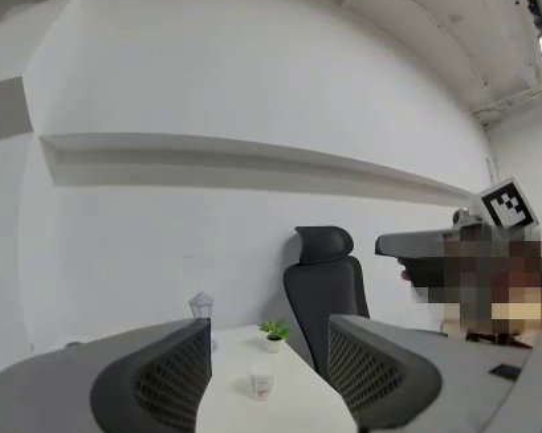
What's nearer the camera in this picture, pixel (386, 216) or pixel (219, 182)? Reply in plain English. Comparing how far pixel (386, 216) and pixel (219, 182) are from the camera, the nearer is pixel (219, 182).
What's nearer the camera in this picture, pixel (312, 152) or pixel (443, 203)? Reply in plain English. Comparing how far pixel (312, 152) and pixel (443, 203) are from the camera, the nearer is pixel (312, 152).
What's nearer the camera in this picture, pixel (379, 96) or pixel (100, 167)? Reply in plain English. Comparing how far pixel (379, 96) and pixel (100, 167) are from the camera, the nearer is pixel (100, 167).
